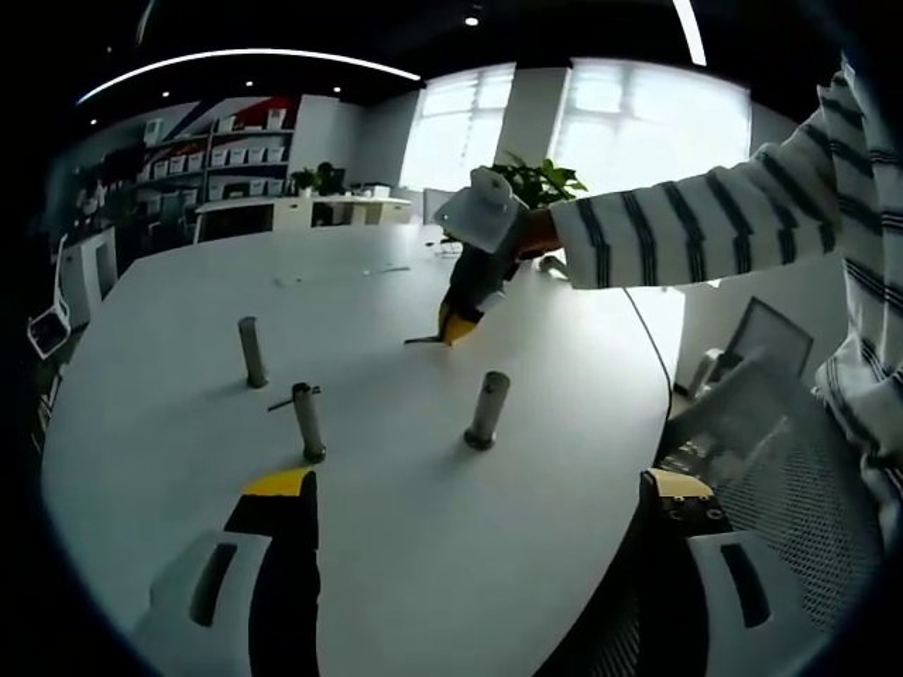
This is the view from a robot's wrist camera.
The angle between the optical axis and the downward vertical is 62°.
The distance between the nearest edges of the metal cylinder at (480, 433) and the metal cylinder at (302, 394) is 11.2 centimetres.
